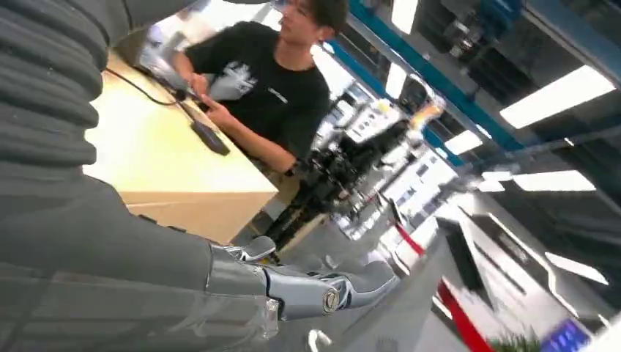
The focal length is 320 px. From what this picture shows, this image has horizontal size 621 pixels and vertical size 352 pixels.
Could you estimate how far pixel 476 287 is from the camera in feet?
3.590

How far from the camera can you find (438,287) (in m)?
1.187

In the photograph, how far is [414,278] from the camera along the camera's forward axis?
1.218 m
